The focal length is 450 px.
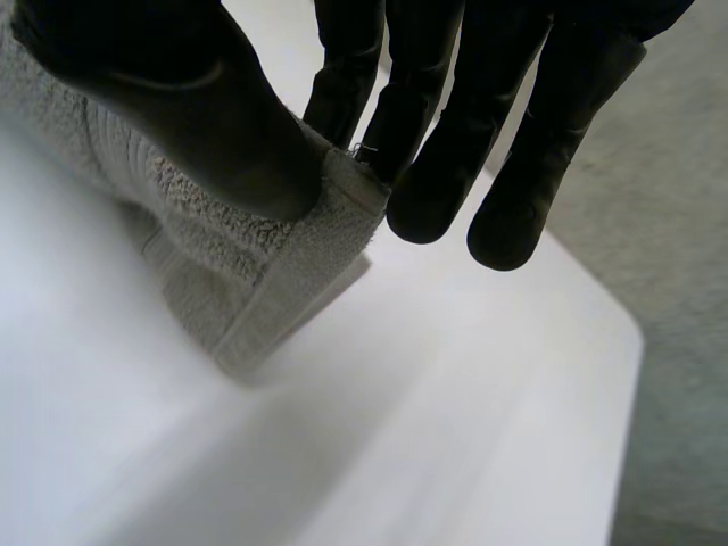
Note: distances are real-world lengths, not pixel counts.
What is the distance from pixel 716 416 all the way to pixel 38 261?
82.1 centimetres

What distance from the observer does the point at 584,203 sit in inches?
25.31

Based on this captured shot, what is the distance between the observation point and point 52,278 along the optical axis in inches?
9.71

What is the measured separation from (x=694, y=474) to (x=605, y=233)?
1.316 ft

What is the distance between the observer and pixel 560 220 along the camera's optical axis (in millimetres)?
668

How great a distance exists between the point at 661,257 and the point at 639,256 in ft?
0.084

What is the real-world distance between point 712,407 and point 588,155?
0.404 metres

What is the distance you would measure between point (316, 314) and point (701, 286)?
0.554 meters

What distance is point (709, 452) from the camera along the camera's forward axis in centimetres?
65.8

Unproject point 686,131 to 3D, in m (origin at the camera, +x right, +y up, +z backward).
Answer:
(0.402, 0.170, -0.546)

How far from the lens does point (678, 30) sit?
1.700ft

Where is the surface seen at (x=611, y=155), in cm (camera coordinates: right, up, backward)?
(34.0, 15.4, -60.1)

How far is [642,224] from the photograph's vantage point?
610 mm

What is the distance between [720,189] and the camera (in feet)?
1.794

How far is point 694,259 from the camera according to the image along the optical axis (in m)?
0.588

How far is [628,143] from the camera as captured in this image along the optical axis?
1.919 feet

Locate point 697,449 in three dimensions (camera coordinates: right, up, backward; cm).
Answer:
(50.5, -27.0, -66.4)

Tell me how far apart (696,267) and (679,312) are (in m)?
0.069
